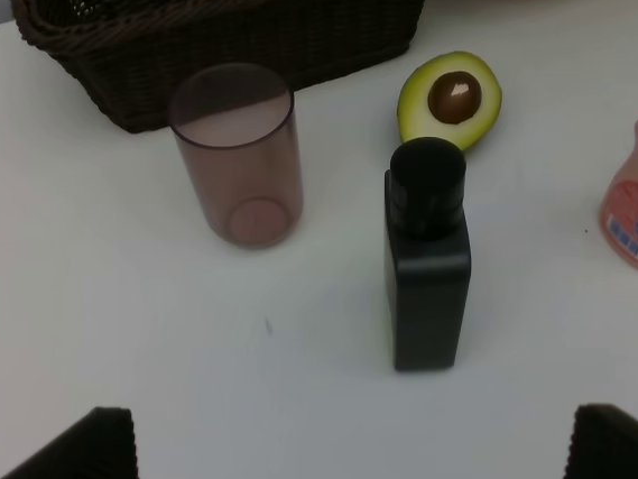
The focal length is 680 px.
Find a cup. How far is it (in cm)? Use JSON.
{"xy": [240, 157], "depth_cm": 34.8}
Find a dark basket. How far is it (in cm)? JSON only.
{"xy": [218, 35], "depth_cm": 44.7}
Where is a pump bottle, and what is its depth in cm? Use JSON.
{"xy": [426, 259], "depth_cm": 29.4}
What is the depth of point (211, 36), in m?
0.445
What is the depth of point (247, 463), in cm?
35.2
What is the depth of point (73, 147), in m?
0.491
